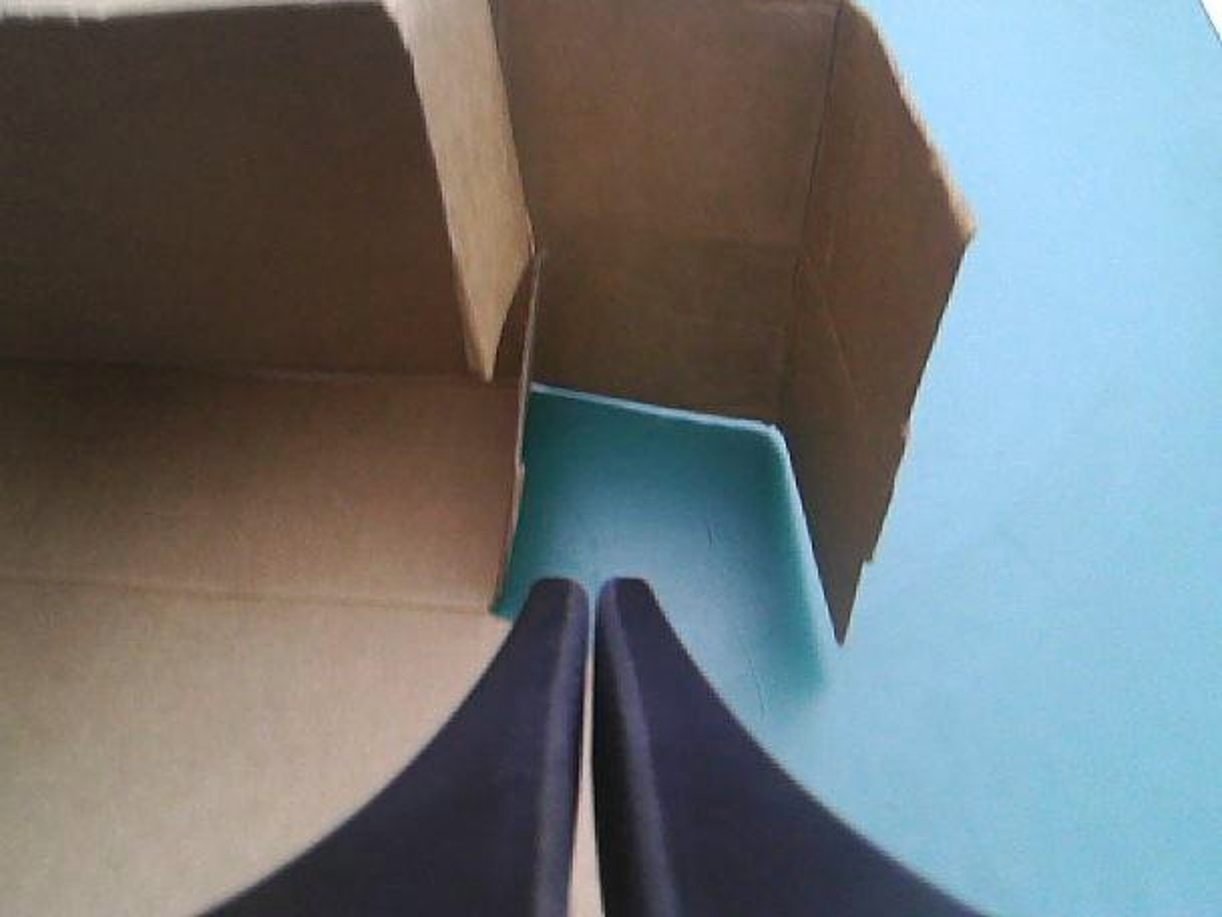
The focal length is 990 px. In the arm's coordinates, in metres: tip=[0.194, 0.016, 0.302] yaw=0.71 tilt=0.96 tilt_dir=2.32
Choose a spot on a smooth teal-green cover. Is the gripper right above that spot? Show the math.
Smooth teal-green cover: at (1013, 716)
Where the gripper would land: (614, 909)
Error right in the image: about 0.137 m
Error up in the image: about 0.061 m
Image right, in the arm's axes = (cos(yaw), sin(yaw)) = (cos(0.71), sin(0.71)) = (0.758, 0.652)
Image up, in the arm's axes = (-sin(yaw), cos(yaw)) = (-0.652, 0.758)
Move = error right * image right + error up * image up = 0.137 * (0.758, 0.652) + 0.061 * (-0.652, 0.758) = (0.064, 0.136) m
Target = tip + move = (0.194, 0.016) + (0.064, 0.136) = (0.258, 0.152) m
Distance to move = sqrt(0.064^2 + 0.136^2) = 0.150 m
Lined up (within 0.02 m)? 0.150 >= 0.02, so no
